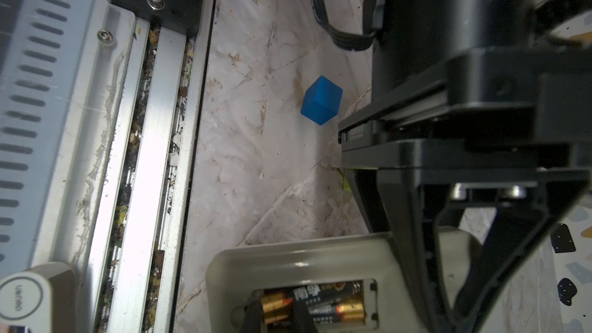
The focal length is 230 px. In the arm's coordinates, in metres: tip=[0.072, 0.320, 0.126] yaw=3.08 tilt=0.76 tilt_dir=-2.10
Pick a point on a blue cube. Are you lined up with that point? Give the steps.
Blue cube: at (321, 104)
Spot straight below the gripper: (269, 309)
Error right in the picture ≈ 0.086 m
Error up in the picture ≈ 0.151 m
Picture right, in the arm's axes = (cos(yaw), sin(yaw)) = (cos(3.08), sin(3.08)) = (-0.998, 0.062)
Picture up, in the arm's axes = (-sin(yaw), cos(yaw)) = (-0.062, -0.998)
Move = error right × picture right + error up × picture up = 0.086 × (-0.998, 0.062) + 0.151 × (-0.062, -0.998) = (-0.095, -0.145) m
Target = tip + move = (0.072, 0.320) + (-0.095, -0.145) = (-0.023, 0.175) m
Length of the move = √((-0.095)² + (-0.145)²) = 0.173 m
Lined up (within 0.02 m)? 0.173 ≥ 0.02, so no
